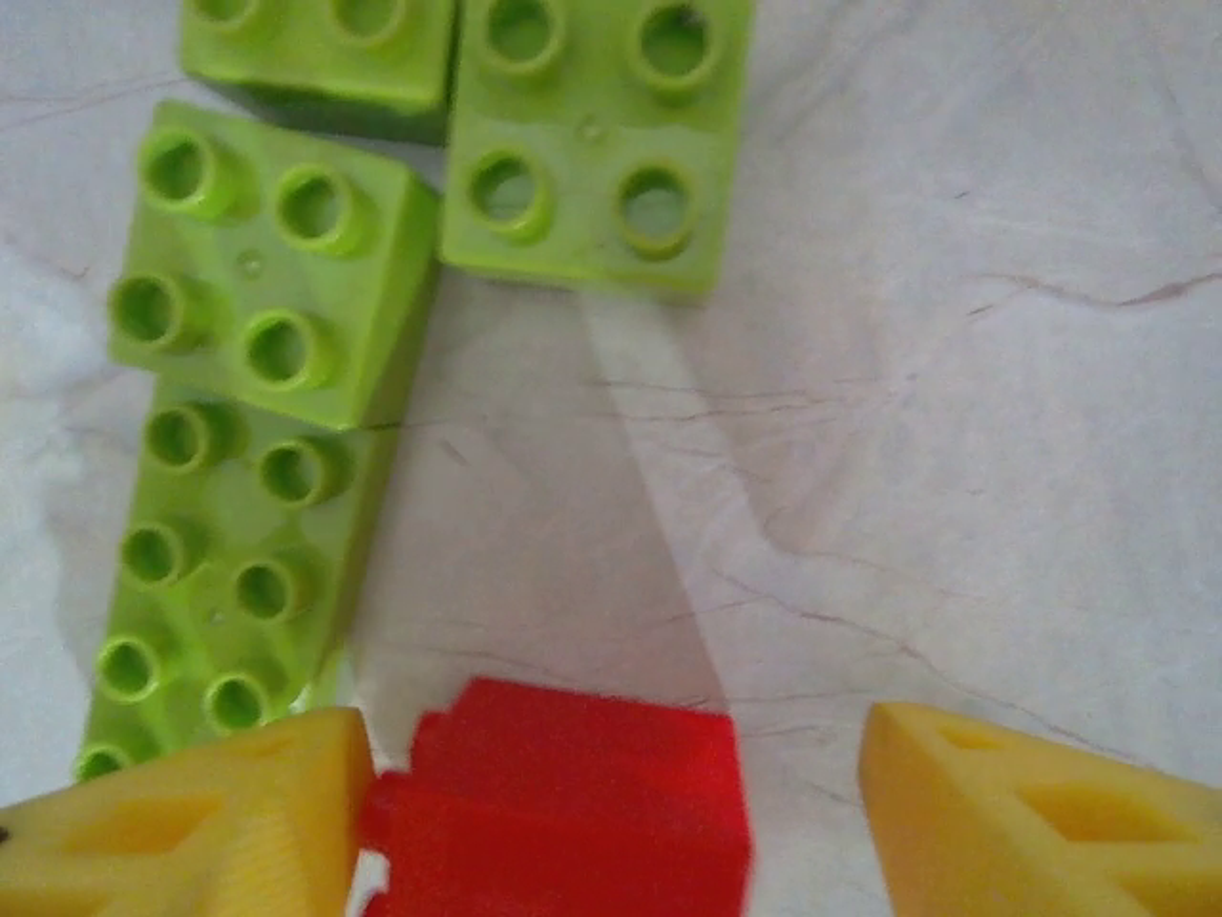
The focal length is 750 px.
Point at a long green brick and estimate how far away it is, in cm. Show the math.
Pixel: (252, 524)
Edges: (118, 578), (345, 626)
Apparent span = sqrt((345 - 118)^2 + (626 - 578)^2) = 232 px
Physical span: about 3.0 cm
Distance = focal length * physical span / apparent span = 750 * 3.0 / 232 = 9.7 cm
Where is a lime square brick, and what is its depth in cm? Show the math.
Pixel: (358, 67)
Edges: (186, 71), (449, 71)
Apparent span = 449 - 186 = 263 px
Physical span: about 3.1 cm
Distance = focal length * physical span / apparent span = 750 * 3.1 / 263 = 8.8 cm
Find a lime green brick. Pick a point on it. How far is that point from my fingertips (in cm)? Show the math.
Where the fingertips would meet: at (614, 744), depth: about 9.3 cm
Lime green brick: at (277, 285), depth: about 8.5 cm
Forward = object depth - fingertip depth = 8.5 - 9.3 = -0.8 cm
Right of the fingertips: about -3.8 cm
Down from the fingertips: about -5.5 cm
Total distance = sqrt(forward^2 + right^2 + down^2) = sqrt((-0.8)^2 + (-3.8)^2 + (-5.5)^2) = 6.7 cm
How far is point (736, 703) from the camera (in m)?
0.106
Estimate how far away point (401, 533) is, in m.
0.108
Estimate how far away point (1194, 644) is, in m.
0.099
